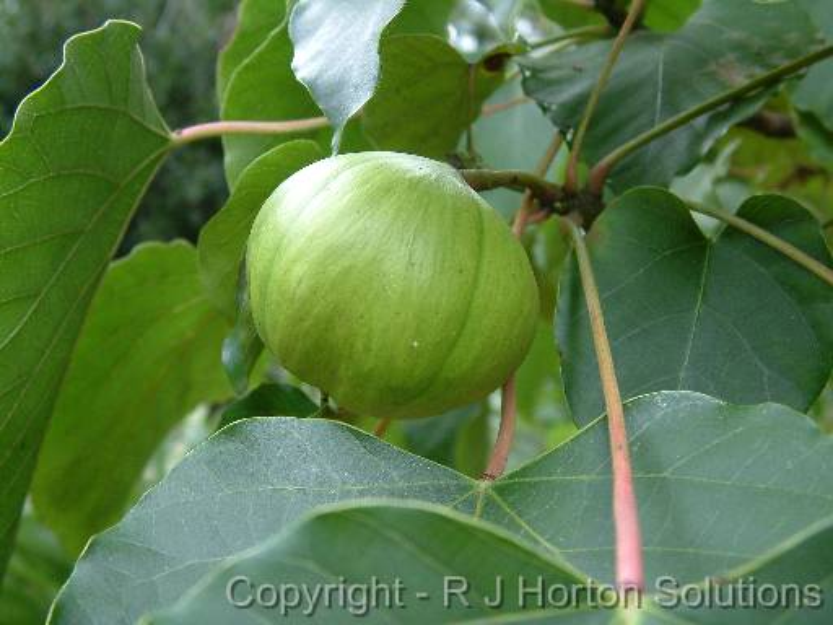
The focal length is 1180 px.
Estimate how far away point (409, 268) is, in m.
0.193
